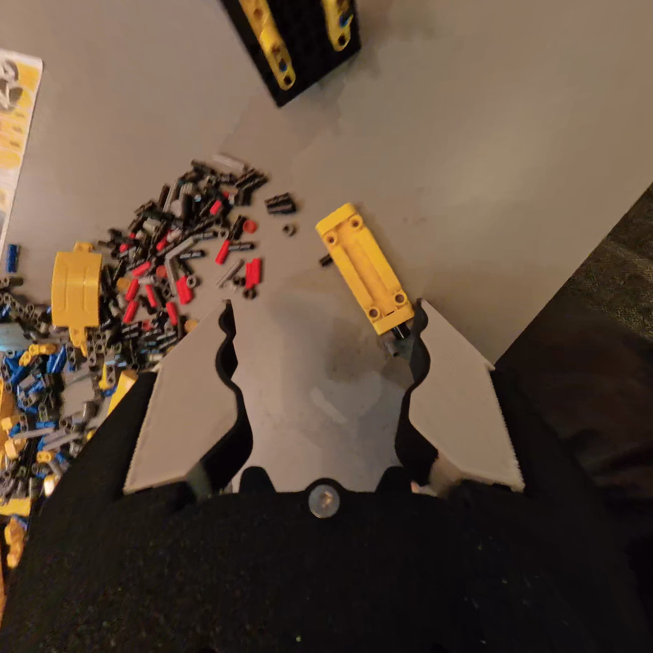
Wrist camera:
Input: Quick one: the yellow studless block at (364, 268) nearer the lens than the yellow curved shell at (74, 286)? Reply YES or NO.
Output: YES
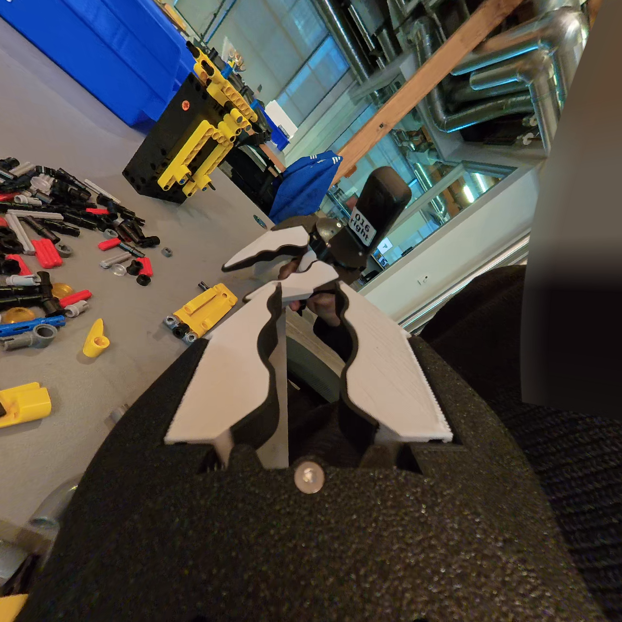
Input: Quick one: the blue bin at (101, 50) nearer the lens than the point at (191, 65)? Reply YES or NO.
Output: YES
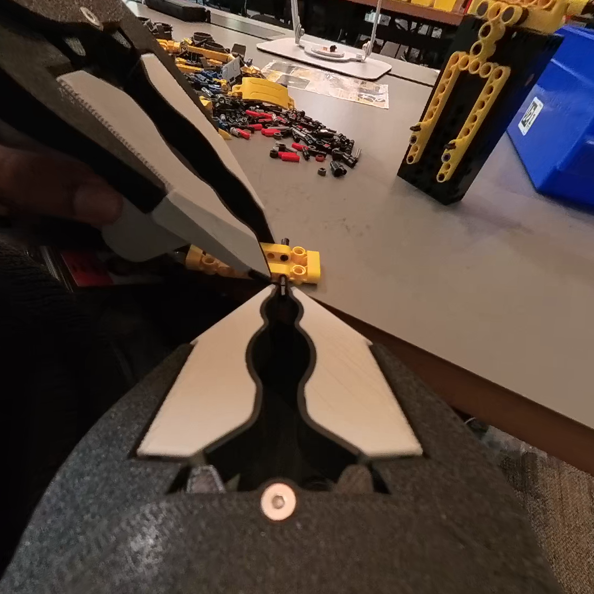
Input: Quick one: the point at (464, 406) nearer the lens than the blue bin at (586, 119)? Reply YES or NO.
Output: YES
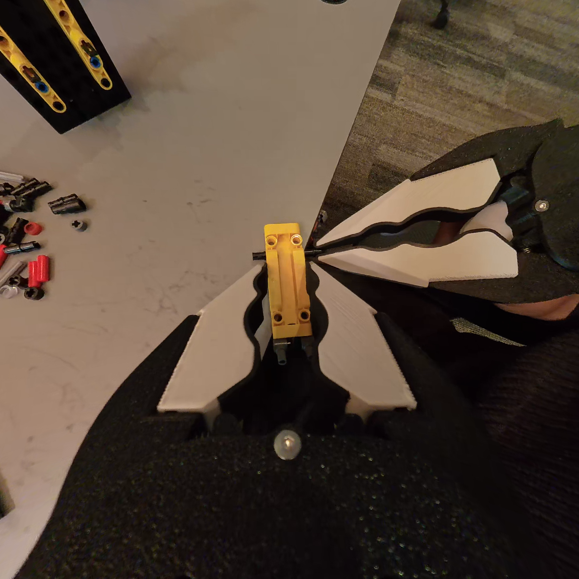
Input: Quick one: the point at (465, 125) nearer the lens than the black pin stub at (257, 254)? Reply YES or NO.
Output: NO
